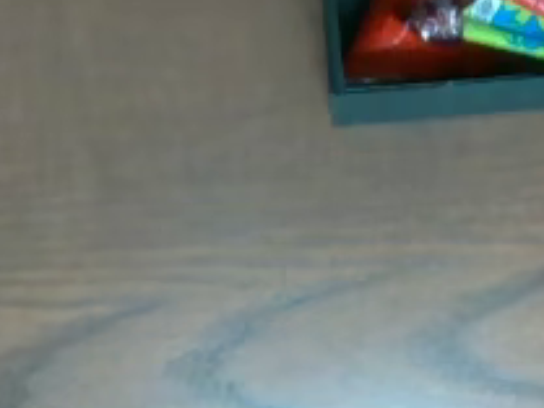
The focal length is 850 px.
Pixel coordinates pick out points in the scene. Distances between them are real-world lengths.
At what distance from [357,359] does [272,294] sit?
5.0 centimetres

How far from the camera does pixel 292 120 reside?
1.329 feet

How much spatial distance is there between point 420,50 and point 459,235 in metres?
0.094

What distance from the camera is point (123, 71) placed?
1.358 feet

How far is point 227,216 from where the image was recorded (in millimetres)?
406

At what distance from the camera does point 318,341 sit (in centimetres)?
39.9

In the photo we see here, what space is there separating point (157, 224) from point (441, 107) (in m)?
0.142

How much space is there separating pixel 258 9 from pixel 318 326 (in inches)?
6.04

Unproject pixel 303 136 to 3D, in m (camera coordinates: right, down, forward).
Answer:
(0.016, -0.032, 0.404)

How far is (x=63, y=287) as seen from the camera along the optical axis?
16.19 inches

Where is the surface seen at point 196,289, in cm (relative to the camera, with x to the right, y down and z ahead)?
(-3.3, 3.9, 40.5)

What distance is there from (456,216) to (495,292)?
0.040 meters

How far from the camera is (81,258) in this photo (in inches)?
16.18

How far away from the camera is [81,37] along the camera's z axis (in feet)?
1.367

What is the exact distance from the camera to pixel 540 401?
387 millimetres

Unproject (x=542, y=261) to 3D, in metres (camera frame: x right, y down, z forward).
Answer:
(0.129, 0.028, 0.390)

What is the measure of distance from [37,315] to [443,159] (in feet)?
0.658

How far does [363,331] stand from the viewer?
39.7cm
